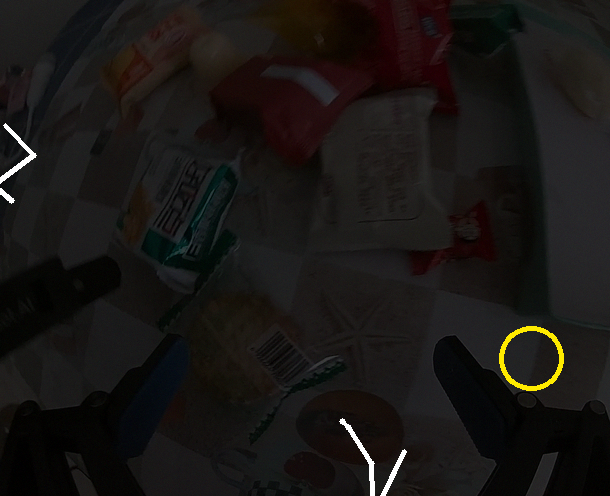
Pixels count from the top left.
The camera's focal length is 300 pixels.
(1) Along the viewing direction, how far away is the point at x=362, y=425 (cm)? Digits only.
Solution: 12.1
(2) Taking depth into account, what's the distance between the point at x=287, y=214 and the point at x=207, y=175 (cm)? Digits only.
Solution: 4.5
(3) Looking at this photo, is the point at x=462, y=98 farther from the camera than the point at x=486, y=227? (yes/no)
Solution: Yes.
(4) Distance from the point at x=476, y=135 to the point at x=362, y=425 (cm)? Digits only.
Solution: 16.6
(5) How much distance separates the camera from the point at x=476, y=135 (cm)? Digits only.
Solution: 13.8
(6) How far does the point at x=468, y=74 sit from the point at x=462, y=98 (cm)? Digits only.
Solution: 2.5
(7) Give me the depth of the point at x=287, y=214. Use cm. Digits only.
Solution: 14.9
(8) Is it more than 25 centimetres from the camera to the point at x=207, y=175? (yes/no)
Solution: No.
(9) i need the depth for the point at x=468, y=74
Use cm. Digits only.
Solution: 14.6
